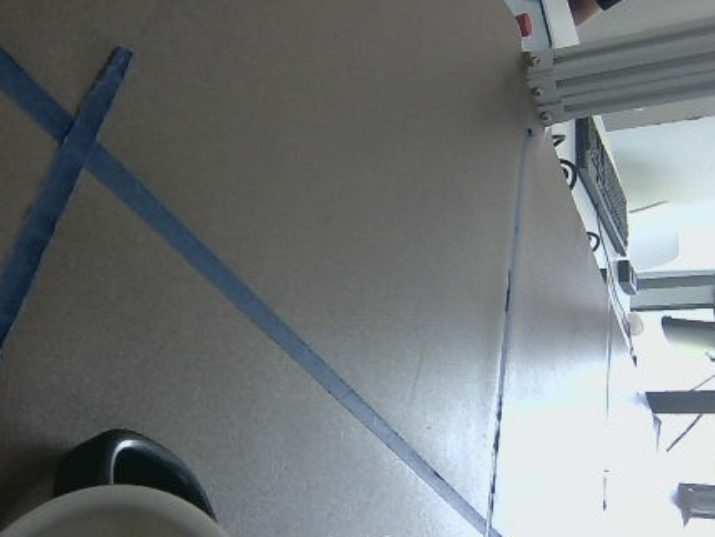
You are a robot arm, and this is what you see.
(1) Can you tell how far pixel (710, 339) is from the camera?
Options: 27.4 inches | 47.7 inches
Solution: 47.7 inches
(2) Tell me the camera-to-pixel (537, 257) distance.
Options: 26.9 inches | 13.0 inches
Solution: 26.9 inches
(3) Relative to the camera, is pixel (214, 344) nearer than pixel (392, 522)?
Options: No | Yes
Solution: Yes
